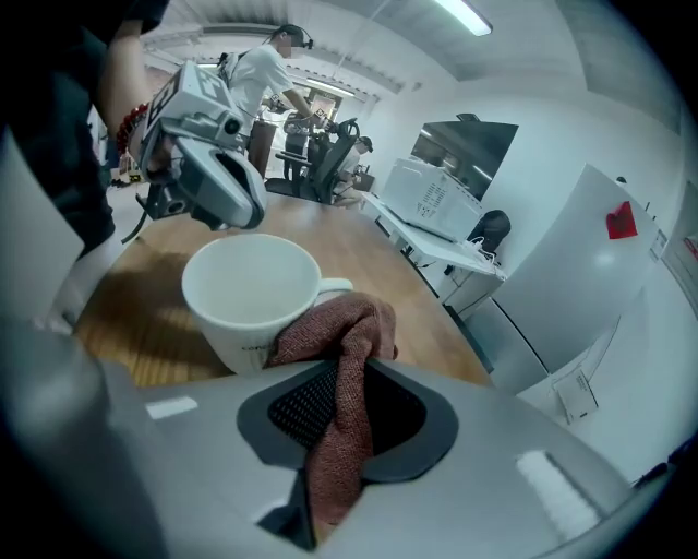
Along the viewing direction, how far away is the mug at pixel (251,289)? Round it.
13 centimeters
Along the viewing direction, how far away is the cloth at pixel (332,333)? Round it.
10 centimeters
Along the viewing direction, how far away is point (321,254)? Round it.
31 centimeters
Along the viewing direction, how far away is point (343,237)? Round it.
40 centimeters
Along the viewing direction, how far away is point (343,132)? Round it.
101 centimeters
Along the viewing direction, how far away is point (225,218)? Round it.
11 centimeters
